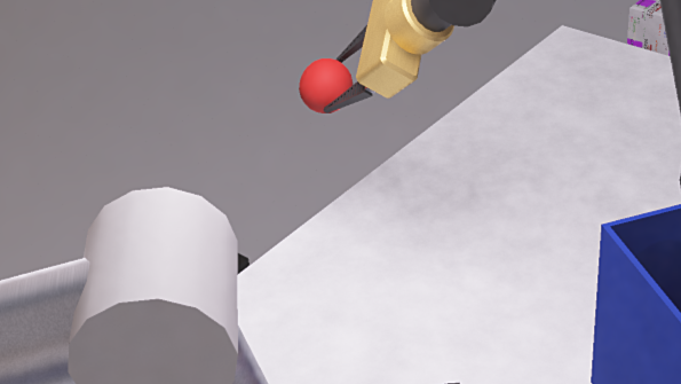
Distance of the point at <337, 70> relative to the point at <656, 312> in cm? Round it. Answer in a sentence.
The segment joining the point at <656, 312> and the point at <337, 70> has a length of 54 centimeters.
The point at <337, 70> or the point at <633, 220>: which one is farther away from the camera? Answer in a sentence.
Checking the point at <337, 70> against the point at <633, 220>, the farther from the camera turns out to be the point at <337, 70>.
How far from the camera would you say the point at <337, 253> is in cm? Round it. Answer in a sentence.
The camera depth at the point at <337, 253> is 147 centimeters.
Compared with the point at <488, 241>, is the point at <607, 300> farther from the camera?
no
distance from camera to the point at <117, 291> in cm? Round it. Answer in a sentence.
From the viewpoint of this photo, the point at <117, 291> is 48 centimeters away.
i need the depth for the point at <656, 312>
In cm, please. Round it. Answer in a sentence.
The estimated depth of the point at <656, 312> from the camera is 105 centimeters.
